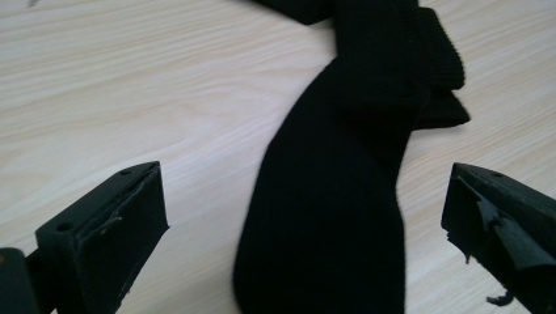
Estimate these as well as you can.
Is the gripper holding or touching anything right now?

No, its fingers are apart and nothing is gripped between them.

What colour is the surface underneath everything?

pale beige wood grain

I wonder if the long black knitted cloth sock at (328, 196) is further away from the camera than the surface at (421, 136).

No.

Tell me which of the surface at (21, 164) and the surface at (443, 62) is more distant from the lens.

surface at (443, 62)

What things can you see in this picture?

black sock-like cloth, wood-grain surface, dark gripper fingers

